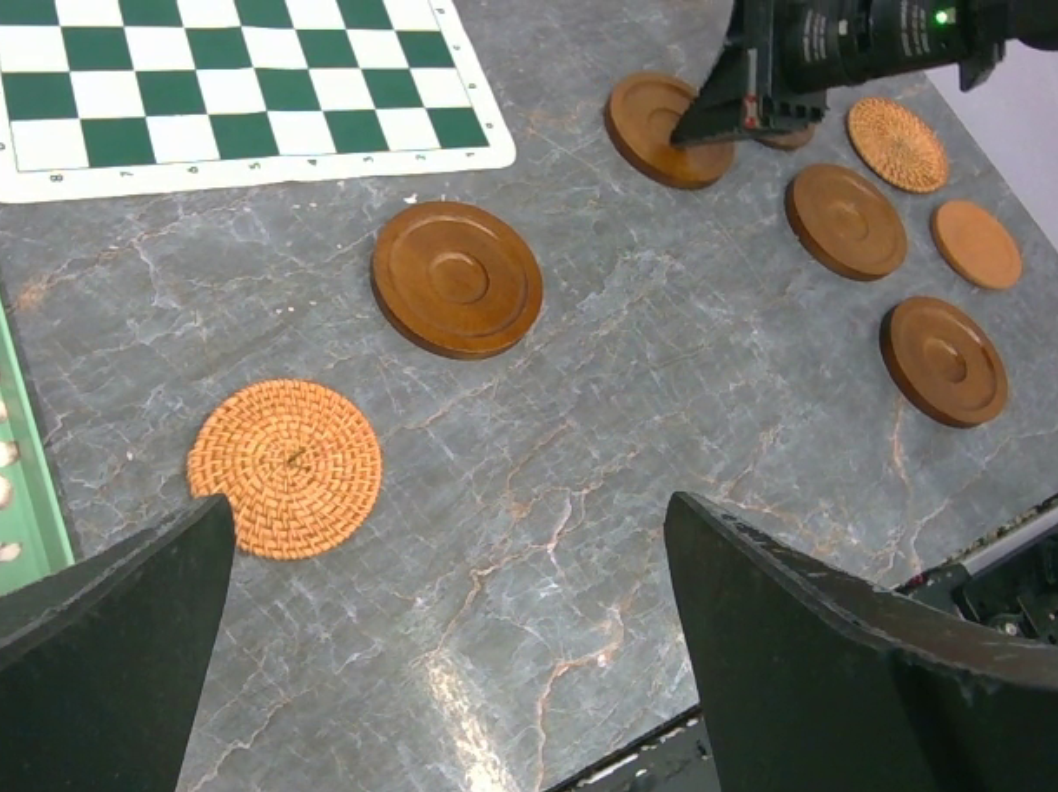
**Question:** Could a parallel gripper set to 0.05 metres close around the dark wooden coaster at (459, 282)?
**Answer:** No.

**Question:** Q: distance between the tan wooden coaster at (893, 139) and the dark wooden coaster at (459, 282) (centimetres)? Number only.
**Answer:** 47.8

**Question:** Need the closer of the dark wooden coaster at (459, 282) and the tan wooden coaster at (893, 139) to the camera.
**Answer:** dark wooden coaster

